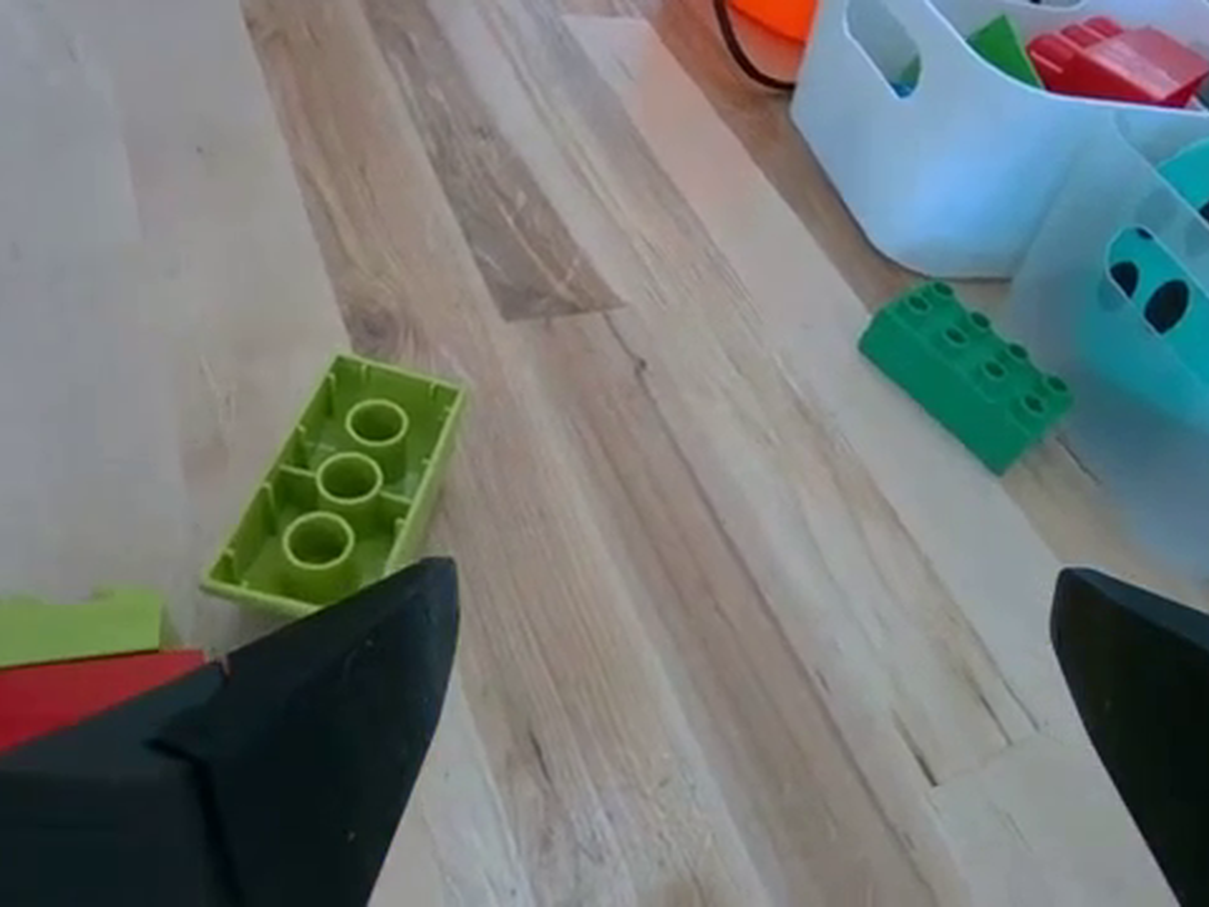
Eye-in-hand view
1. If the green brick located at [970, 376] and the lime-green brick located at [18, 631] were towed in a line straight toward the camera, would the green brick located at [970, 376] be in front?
no
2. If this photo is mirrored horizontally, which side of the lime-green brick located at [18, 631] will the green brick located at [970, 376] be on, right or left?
left
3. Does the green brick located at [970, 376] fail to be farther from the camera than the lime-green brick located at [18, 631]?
no
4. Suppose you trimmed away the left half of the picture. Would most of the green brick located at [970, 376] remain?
yes
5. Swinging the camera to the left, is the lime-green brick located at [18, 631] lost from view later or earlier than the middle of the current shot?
later
